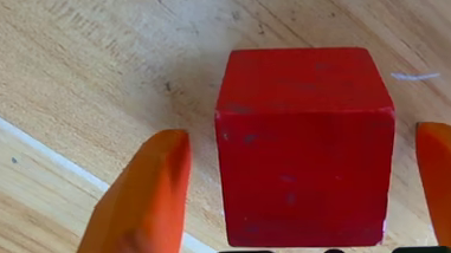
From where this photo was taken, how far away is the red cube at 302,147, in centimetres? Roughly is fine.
About 10 cm.
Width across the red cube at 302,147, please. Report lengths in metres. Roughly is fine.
0.04 m wide.
